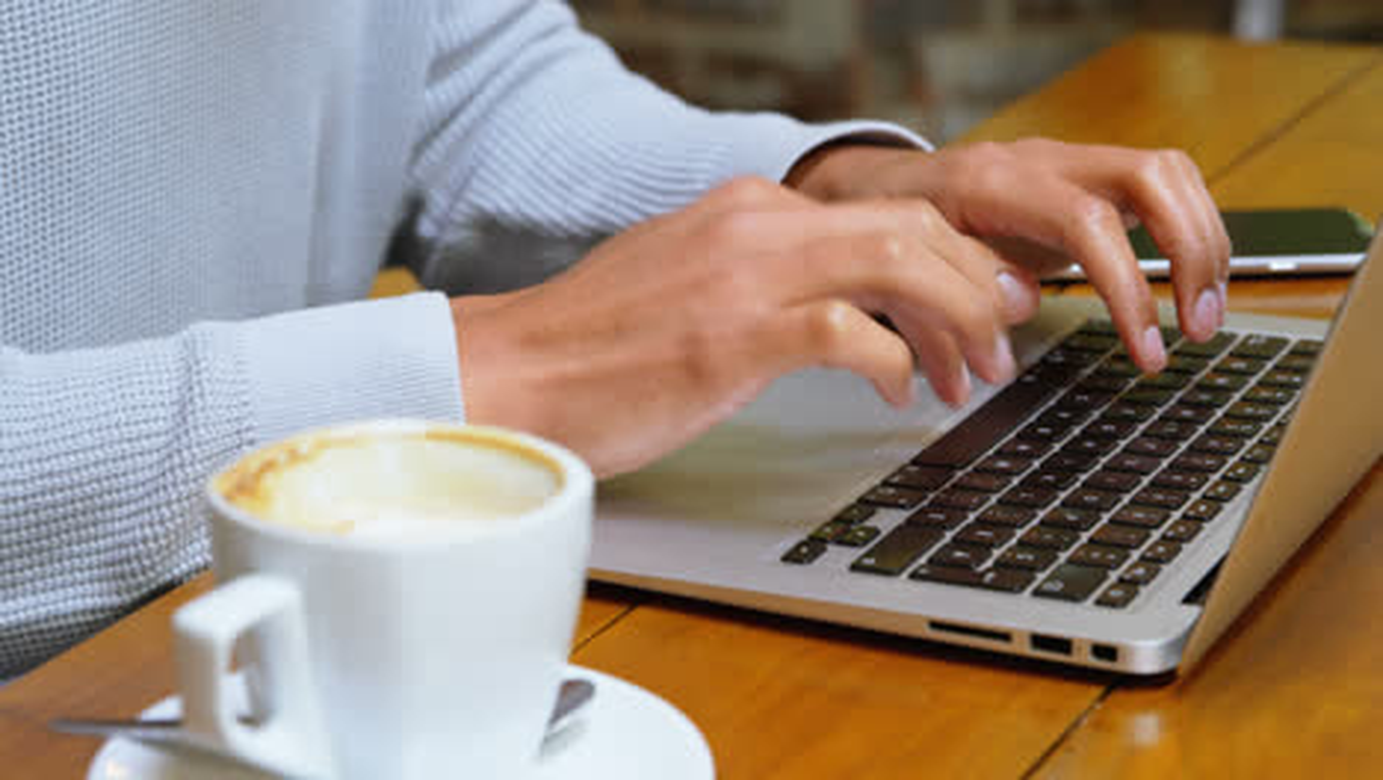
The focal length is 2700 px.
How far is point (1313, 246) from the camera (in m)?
1.162
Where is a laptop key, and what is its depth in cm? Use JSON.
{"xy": [988, 423], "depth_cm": 96.3}
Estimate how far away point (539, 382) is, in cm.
94.8
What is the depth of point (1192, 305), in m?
1.001
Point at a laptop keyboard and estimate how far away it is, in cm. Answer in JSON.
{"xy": [1080, 471], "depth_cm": 91.0}
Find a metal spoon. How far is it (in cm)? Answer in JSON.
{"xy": [196, 746], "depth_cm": 70.7}
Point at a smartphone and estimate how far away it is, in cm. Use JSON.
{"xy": [1275, 243], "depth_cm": 116.8}
